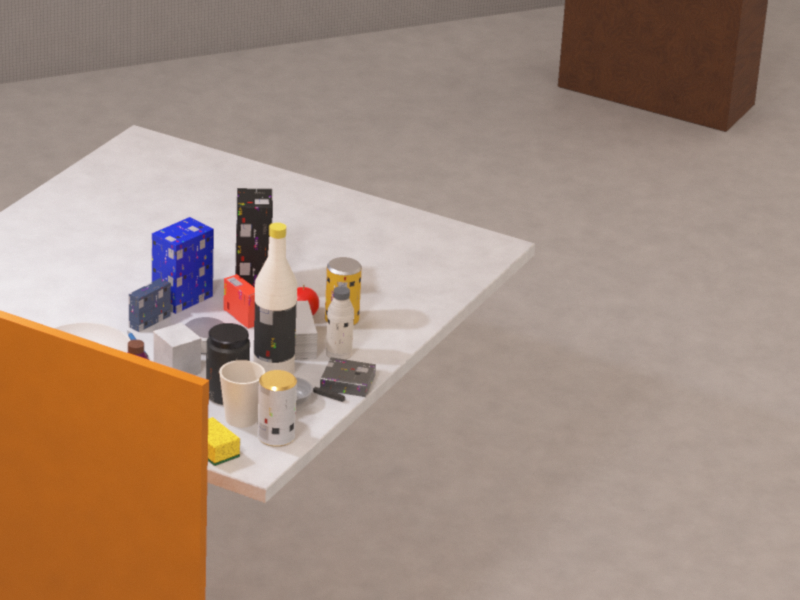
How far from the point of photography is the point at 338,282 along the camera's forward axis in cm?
493.3

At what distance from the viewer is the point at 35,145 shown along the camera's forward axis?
7314mm

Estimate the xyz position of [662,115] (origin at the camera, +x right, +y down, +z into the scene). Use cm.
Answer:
(76.6, -53.9, 768.5)

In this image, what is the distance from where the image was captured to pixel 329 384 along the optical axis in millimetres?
4777

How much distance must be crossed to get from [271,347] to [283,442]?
0.752 feet

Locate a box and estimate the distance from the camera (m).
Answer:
[149, 304], 4.928 m

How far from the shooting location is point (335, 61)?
789.9 cm

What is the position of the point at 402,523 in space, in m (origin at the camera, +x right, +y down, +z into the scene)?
(0.006, 0.492, 5.800)

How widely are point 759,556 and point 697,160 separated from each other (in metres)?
1.93

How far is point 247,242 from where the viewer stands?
196.59 inches

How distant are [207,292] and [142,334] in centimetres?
18.2

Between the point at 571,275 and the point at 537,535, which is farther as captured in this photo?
the point at 571,275

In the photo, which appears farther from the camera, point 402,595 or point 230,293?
point 402,595

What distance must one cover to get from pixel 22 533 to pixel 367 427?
5.680ft

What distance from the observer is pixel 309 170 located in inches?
286.02

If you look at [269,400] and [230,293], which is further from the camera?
[230,293]

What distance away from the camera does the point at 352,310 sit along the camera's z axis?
15.900ft

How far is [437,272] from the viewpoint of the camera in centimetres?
519.2
